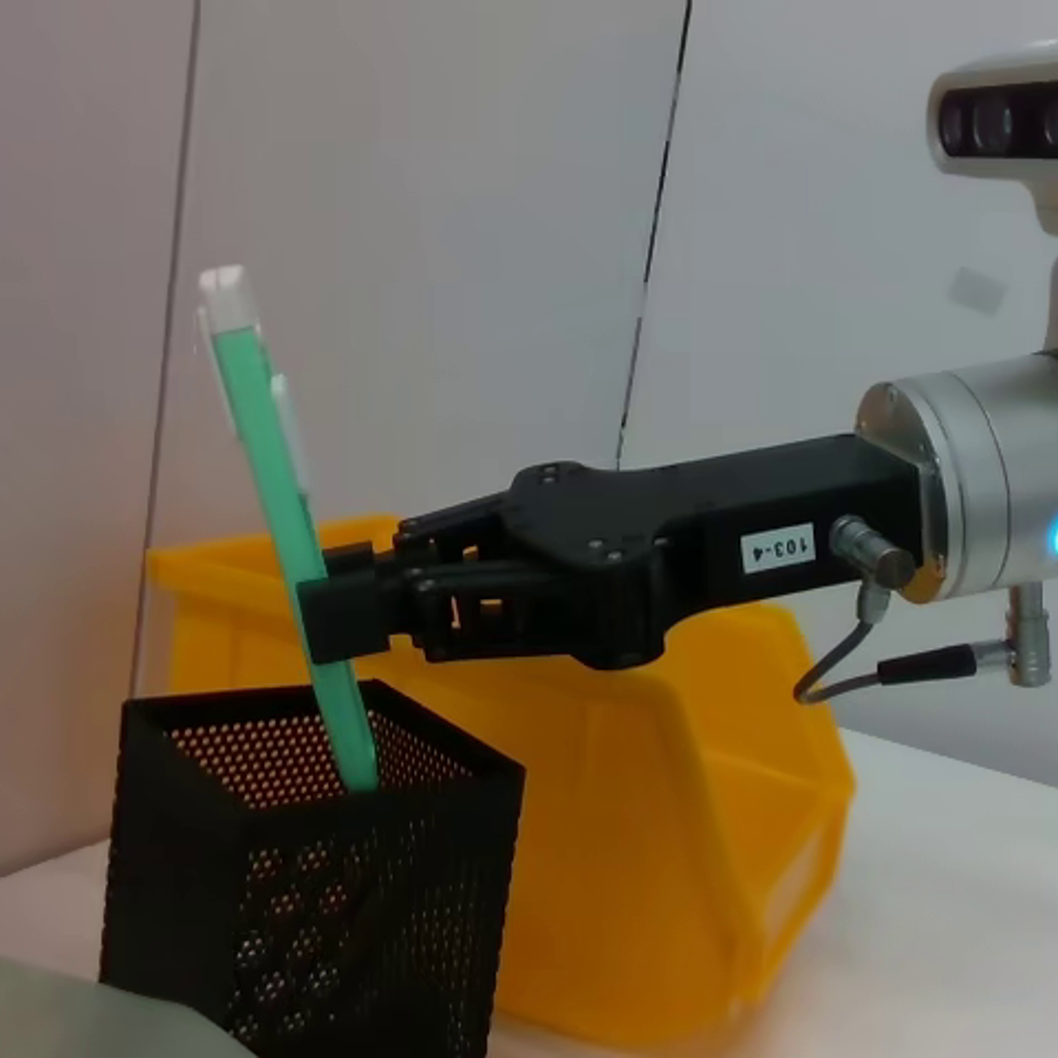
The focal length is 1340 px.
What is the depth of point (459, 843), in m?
0.309
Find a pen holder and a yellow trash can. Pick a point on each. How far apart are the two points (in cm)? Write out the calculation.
Pen holder: pixel (322, 920), depth ≈ 29.0 cm
Yellow trash can: pixel (691, 792), depth ≈ 37.7 cm
Gap in the image plane ≈ 8.5 cm
Depth gap = 37.7 - 29.0 = 8.7 cm
Distance = sqrt(gap in the image plane^2 + depth gap^2) = sqrt(8.5^2 + 8.7^2) = 12.2 cm
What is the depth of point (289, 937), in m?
0.286
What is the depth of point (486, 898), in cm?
31.8
